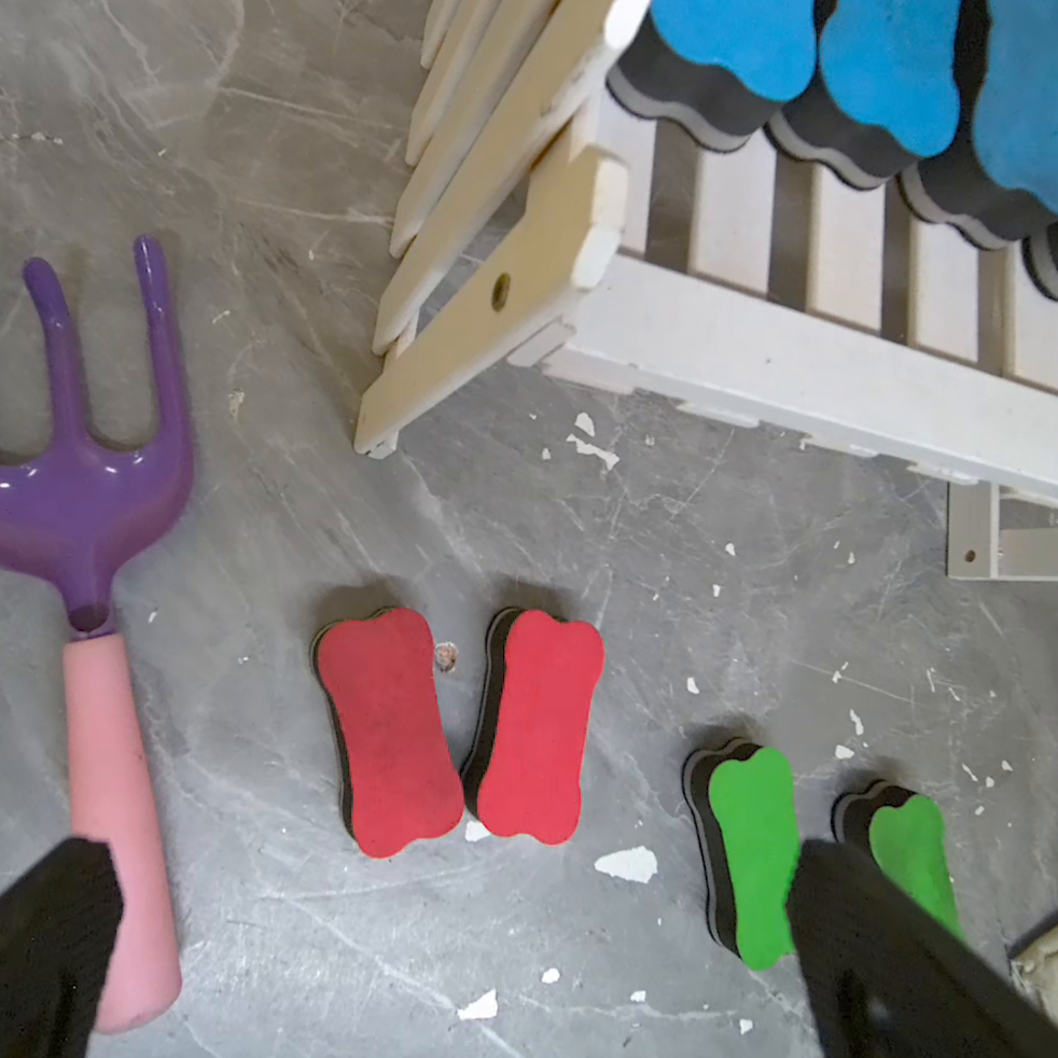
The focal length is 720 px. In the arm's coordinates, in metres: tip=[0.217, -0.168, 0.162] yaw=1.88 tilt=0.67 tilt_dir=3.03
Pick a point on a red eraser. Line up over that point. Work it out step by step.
Red eraser: pixel (376, 657)
Going straight down, the gripper lands at: (297, 698)
Gap right in the picture ~ 0.023 m
Gap up in the picture ~ 0.014 m
Picture right, in the arm's axes = (cos(yaw), sin(yaw)) = (cos(1.88), sin(1.88)) = (-0.304, 0.953)
Picture up, in the arm's axes = (-sin(yaw), cos(yaw)) = (-0.953, -0.304)
Move = gap right * picture right + gap up * picture up = 0.023 * (-0.304, 0.953) + 0.014 * (-0.953, -0.304) = (-0.020, 0.018) m
Goal = tip + move = (0.217, -0.168) + (-0.020, 0.018) = (0.197, -0.150) m
Distance to move = sqrt((-0.020)**2 + 0.018**2) = 0.027 m
Already lined up (within 0.02 m)? 0.027 >= 0.02, so no
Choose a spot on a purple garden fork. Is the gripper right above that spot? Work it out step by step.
Purple garden fork: pixel (67, 513)
Going straight down, the gripper lands at: (297, 698)
Gap right in the picture ~ -0.072 m
Gap up in the picture ~ 0.057 m
Picture right, in the arm's axes = (cos(yaw), sin(yaw)) = (cos(1.88), sin(1.88)) = (-0.304, 0.953)
Picture up, in the arm's axes = (-sin(yaw), cos(yaw)) = (-0.953, -0.304)
Move = gap right * picture right + gap up * picture up = -0.072 * (-0.304, 0.953) + 0.057 * (-0.953, -0.304) = (-0.032, -0.086) m
Goal = tip + move = (0.217, -0.168) + (-0.032, -0.086) = (0.185, -0.254) m
Distance to move = sqrt((-0.032)**2 + (-0.086)**2) = 0.092 m
Lined up (within 0.02 m)? 0.092 >= 0.02, so no
